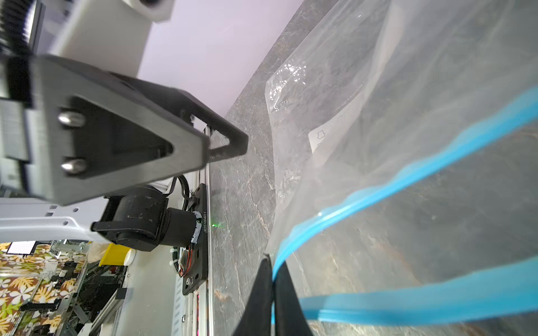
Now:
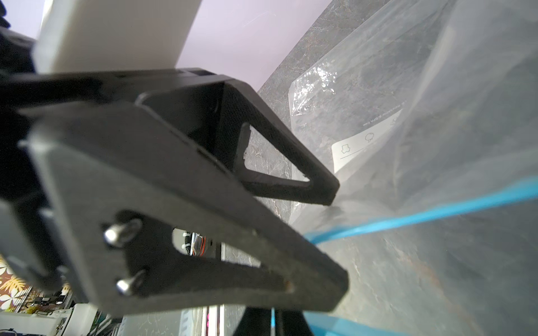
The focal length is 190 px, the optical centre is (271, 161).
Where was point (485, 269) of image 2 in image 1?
[449, 246]
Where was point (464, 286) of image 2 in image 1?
[432, 266]
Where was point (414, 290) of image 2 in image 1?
[388, 276]
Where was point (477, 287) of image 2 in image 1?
[443, 265]
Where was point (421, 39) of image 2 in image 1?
[379, 25]
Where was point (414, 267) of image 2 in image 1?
[386, 253]
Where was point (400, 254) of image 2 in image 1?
[372, 241]
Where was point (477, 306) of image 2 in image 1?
[444, 284]
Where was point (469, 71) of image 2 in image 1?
[422, 52]
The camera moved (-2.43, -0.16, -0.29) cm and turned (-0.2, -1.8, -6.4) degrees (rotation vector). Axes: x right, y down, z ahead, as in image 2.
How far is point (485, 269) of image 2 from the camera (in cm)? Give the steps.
In image 1: (449, 246)
Lens distortion: small, but non-square pixels can throw off triangulation
Depth by eye ≈ 11.5 cm
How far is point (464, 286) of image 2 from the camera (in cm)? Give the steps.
In image 1: (432, 266)
Lens distortion: small, but non-square pixels can throw off triangulation
Depth by eye ≈ 11.8 cm
